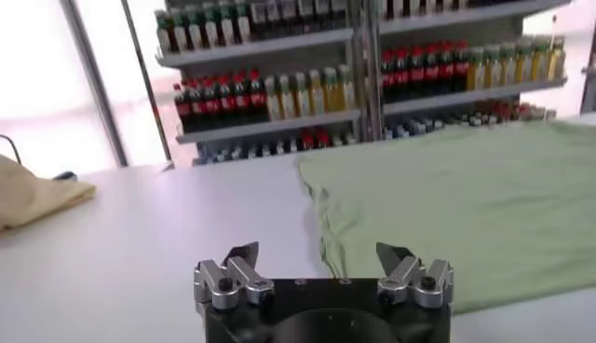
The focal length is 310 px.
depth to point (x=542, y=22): 59.0 in.
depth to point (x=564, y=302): 9.3 in.
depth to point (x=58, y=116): 73.9 in.
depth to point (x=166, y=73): 59.4 in.
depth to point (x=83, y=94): 72.6 in.
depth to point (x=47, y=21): 67.0 in.
